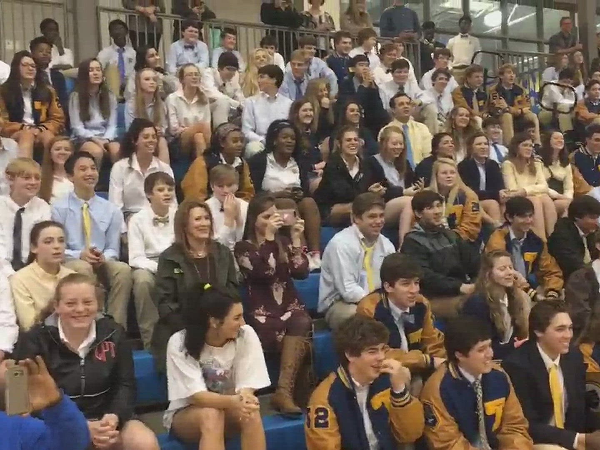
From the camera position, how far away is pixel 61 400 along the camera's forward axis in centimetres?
251

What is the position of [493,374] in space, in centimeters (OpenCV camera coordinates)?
(77, 60, 351)

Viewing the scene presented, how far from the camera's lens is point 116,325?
3425mm

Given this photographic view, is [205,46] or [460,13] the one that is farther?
[460,13]

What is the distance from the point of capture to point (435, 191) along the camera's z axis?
5.45 meters

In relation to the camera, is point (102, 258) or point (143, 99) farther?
point (143, 99)

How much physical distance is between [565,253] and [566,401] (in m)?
1.73

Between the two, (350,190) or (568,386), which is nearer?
(568,386)

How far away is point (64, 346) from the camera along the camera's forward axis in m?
3.30

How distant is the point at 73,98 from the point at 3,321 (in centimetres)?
274

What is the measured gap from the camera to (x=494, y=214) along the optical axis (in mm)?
5838

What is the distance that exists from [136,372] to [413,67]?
6866 millimetres

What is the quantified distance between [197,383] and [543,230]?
121 inches

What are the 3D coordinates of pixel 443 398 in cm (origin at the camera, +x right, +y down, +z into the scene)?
(56, 68, 344)

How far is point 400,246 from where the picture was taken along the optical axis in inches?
204

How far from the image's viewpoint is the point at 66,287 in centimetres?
328

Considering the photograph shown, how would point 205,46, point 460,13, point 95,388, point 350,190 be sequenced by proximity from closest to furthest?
point 95,388 < point 350,190 < point 205,46 < point 460,13

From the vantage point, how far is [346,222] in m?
5.72

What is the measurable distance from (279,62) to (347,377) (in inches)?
205

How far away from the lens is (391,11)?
10.3 metres

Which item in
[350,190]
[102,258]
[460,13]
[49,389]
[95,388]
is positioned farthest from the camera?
[460,13]

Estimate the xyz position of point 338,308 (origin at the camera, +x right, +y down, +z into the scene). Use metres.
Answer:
(0.20, 0.42, 4.47)

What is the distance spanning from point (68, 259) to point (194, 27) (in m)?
4.19
